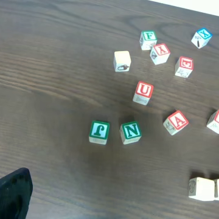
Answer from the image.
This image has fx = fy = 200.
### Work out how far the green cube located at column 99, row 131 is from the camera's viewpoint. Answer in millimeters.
I'd say 330 millimeters.

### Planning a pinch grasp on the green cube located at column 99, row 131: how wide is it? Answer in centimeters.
Maybe 3.0 centimeters.

